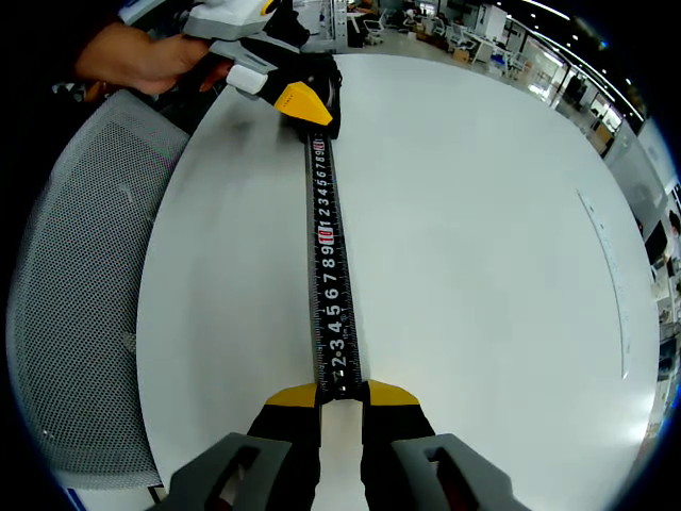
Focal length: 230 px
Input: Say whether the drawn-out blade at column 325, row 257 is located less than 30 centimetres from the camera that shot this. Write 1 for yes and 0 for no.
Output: 1
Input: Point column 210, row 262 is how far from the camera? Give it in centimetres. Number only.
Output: 15.4
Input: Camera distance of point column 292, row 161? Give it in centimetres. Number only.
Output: 18.3
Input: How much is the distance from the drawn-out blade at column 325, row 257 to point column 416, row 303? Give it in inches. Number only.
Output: 2.6
